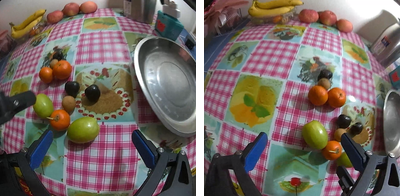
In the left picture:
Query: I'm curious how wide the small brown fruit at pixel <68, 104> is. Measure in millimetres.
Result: Around 27 millimeters across.
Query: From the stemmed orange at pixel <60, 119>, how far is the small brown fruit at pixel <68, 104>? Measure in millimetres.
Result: I'd say 29 millimeters.
